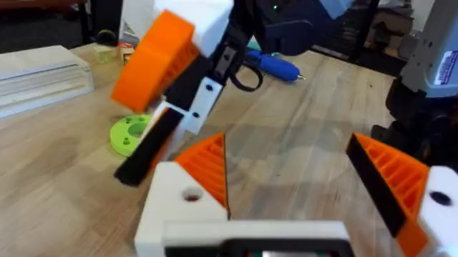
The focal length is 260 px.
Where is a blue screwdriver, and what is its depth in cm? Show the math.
Pixel: (275, 66)
Edges: (269, 74), (277, 57)
Apparent size = √((277 − 269)² + (74 − 57)²) = 19 px
Real size ≈ 4.7 cm
Depth = focal length × real size ÷ apparent size = 260 × 4.7 ÷ 19 = 64.3 cm
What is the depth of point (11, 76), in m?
0.409
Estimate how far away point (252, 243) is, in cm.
10.9
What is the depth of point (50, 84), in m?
0.454
